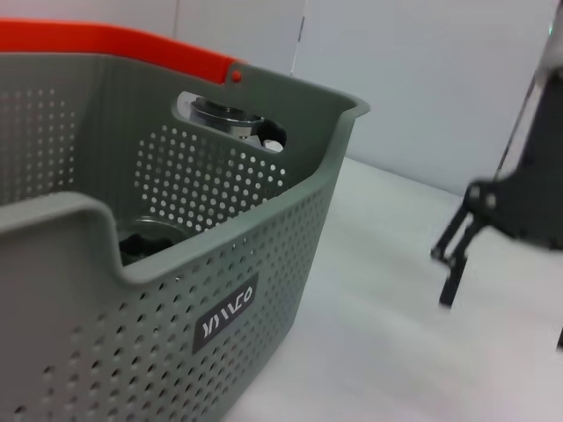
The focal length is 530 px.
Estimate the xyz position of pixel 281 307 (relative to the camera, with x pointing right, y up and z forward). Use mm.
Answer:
(3, -62, 359)

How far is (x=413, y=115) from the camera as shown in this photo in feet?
2.891

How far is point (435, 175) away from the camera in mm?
889

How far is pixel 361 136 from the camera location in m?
0.931

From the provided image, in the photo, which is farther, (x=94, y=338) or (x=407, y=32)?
(x=407, y=32)

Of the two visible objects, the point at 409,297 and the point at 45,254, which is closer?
the point at 45,254

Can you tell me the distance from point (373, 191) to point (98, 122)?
1.459ft

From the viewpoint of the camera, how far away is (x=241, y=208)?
18.34 inches

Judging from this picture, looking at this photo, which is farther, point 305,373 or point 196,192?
point 196,192

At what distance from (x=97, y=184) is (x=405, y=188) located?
503mm

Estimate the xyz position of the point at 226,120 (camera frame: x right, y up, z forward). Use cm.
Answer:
(-5.3, 10.2, 57.7)

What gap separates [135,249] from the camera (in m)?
0.434

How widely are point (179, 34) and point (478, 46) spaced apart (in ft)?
1.491

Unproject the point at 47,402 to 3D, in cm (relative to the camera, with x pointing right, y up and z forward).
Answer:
(-7.5, -6.2, 17.8)

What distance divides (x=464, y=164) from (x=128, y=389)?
2.478 feet

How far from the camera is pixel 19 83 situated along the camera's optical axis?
406 mm

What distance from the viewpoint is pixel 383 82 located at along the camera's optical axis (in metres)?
0.890

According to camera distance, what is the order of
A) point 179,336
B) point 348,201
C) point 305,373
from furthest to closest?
1. point 348,201
2. point 305,373
3. point 179,336

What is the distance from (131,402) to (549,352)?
0.409 metres

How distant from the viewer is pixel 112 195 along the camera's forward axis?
0.504 meters

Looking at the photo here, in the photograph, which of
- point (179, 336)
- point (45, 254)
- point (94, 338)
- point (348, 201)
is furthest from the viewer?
point (348, 201)

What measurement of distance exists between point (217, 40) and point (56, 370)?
60.0cm

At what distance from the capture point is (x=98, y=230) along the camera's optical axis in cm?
15.9
